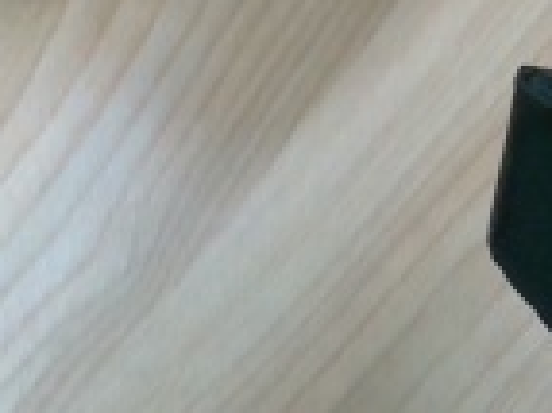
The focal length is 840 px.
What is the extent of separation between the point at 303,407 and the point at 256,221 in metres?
0.039

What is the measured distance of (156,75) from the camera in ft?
0.632

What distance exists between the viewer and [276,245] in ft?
0.589

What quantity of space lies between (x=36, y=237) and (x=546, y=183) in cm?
12.0

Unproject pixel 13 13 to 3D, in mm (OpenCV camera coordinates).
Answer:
(-67, -49, 203)

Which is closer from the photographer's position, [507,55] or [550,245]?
[550,245]

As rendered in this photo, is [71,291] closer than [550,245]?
No

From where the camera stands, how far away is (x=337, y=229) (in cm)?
17.9

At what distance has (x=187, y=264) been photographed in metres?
0.180

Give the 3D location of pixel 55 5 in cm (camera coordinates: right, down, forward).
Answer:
(-5.5, -5.1, 20.2)

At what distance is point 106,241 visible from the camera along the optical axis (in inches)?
7.20

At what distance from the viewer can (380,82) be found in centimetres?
18.8

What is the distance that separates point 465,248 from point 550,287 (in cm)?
7.6

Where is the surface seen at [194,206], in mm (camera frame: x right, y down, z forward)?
(-18, 0, 184)

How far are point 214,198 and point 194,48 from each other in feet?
0.122

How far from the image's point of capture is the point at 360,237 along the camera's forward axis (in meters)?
0.179

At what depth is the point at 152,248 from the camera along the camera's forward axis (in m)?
0.182

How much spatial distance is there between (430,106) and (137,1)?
73mm

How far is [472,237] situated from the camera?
6.96 inches

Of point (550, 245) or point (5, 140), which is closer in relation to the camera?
point (550, 245)

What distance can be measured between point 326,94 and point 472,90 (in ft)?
0.100
